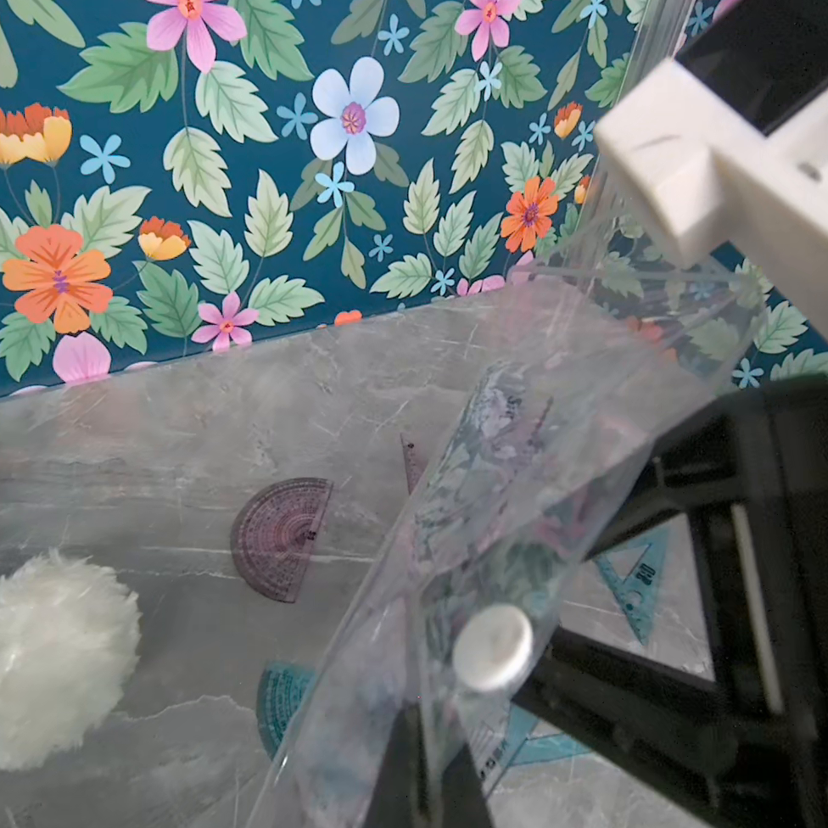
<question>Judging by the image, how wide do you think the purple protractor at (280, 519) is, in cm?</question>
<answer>5.8 centimeters</answer>
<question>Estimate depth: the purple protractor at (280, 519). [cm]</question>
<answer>40.6 centimeters</answer>
